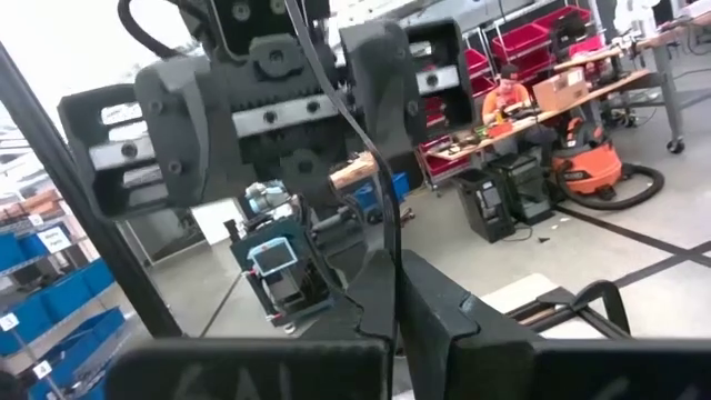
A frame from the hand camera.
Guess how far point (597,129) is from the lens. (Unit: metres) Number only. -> 2.883
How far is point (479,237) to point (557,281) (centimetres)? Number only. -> 98.9
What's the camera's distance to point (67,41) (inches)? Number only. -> 120.9
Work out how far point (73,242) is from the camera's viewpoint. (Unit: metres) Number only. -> 3.526
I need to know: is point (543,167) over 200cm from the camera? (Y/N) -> Y
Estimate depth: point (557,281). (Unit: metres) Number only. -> 2.164
